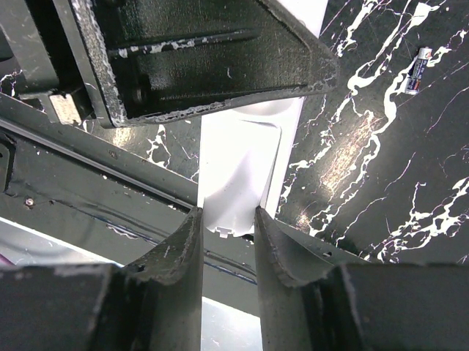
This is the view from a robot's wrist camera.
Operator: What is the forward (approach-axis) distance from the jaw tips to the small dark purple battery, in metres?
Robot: 0.166
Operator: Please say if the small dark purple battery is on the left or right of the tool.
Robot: right
